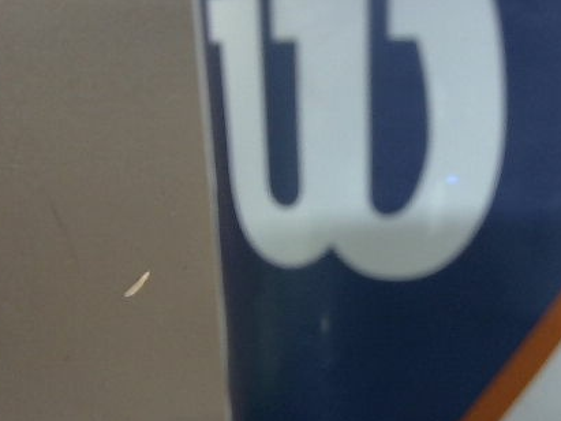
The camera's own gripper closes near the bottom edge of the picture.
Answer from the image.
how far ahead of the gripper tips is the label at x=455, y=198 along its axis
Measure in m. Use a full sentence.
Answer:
The fingertips would draw level with the label at x=455, y=198 after a forward move of 0.031 m.
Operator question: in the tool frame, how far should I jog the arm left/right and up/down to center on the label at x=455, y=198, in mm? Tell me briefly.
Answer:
You'd move 11 mm to the right and 51 mm up.
